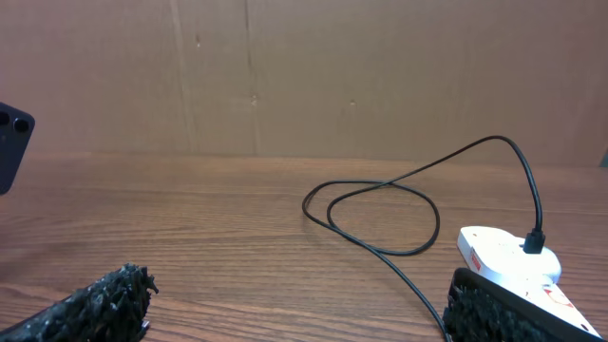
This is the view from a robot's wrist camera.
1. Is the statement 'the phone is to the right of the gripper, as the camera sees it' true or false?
false
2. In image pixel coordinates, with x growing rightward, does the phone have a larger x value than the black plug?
no
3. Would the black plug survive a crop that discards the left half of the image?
yes
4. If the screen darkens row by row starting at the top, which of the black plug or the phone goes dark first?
the phone
